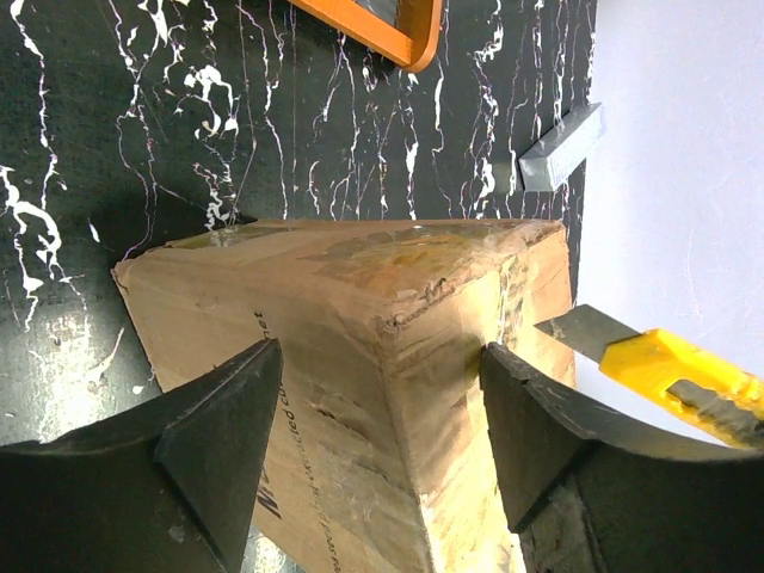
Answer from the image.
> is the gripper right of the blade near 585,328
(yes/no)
No
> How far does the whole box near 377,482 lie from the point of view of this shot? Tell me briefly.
I'd estimate 14.1 centimetres.
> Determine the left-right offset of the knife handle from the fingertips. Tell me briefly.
Roughly 7.4 centimetres right for the knife handle.
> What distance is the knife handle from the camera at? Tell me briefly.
Around 12.2 centimetres.
